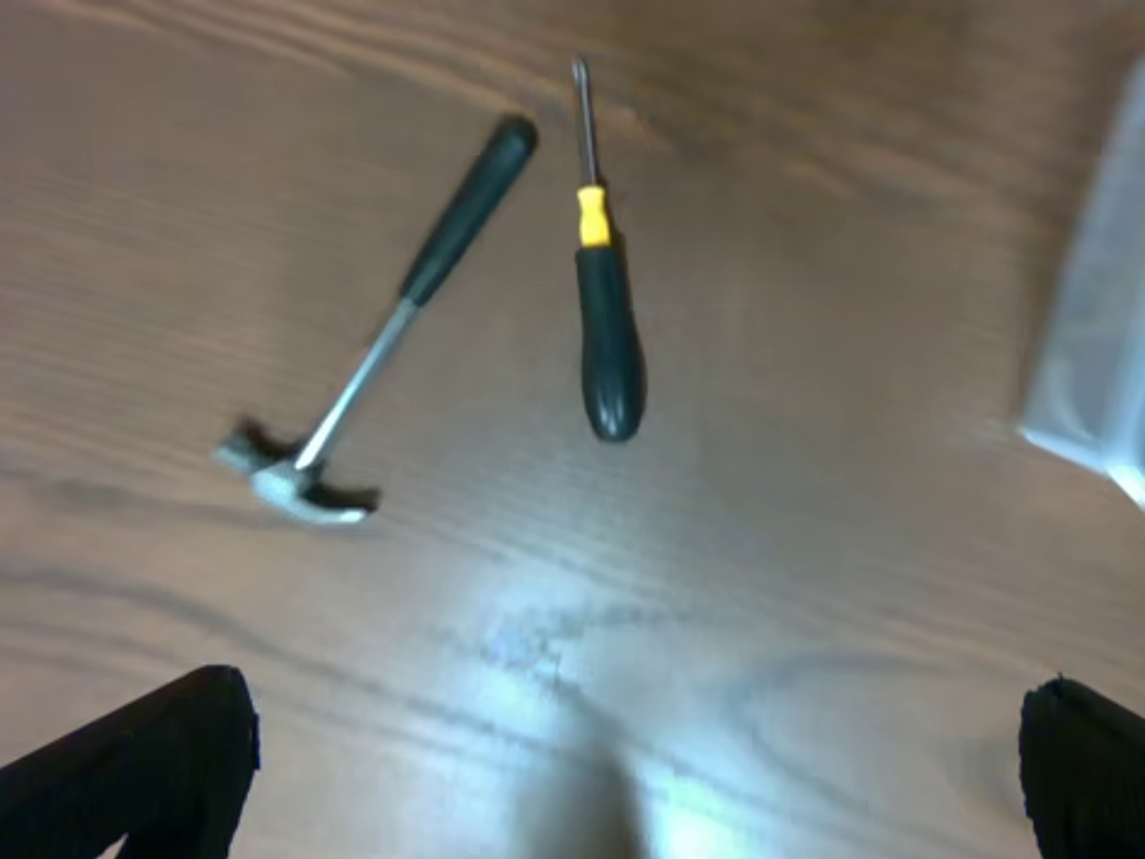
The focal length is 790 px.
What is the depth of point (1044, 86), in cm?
30.9
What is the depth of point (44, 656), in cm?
34.2
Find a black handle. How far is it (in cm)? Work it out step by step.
Position in the image: (515, 141)
Endpoints: (411, 302), (527, 120)
Span in pixels = √((527 - 411)² + (302 - 120)²) = 216 px
Physical span ≈ 8.6 cm
Distance from the camera = focal length × physical span / span in pixels = 790 × 8.6 / 216 = 31.5 cm
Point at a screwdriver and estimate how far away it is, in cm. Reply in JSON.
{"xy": [612, 340], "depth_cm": 31.1}
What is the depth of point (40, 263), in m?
0.33
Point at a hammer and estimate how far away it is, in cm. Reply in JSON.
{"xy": [282, 464], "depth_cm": 32.0}
